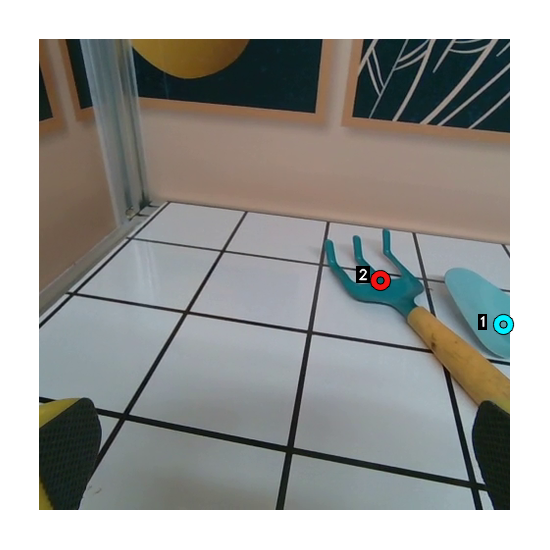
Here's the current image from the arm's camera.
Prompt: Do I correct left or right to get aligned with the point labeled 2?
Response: Right

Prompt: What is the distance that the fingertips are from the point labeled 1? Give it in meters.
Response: 0.271 metres

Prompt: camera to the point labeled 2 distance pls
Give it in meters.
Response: 0.351 metres

